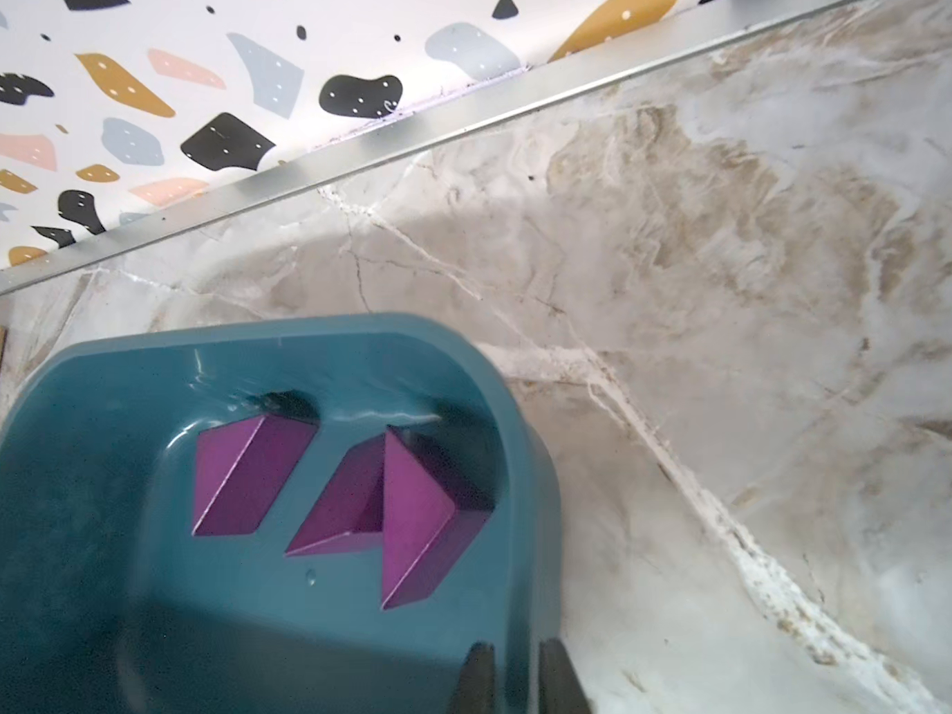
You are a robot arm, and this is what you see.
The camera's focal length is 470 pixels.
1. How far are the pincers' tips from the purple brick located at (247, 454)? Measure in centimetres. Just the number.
15.5
